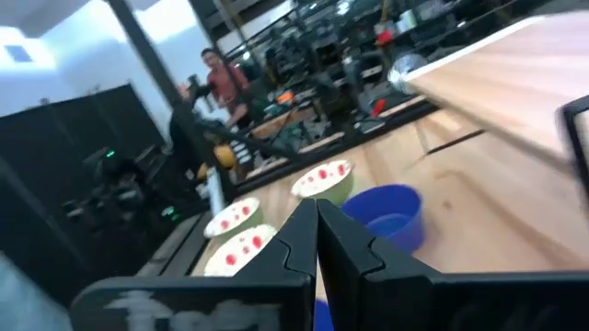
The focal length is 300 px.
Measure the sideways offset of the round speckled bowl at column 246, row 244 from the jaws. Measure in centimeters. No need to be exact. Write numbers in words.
Nine centimetres to the left.

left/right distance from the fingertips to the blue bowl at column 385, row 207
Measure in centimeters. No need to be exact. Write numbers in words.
Twelve centimetres to the right.

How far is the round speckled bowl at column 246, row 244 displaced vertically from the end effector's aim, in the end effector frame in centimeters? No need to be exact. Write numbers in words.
Twenty-three centimetres down.

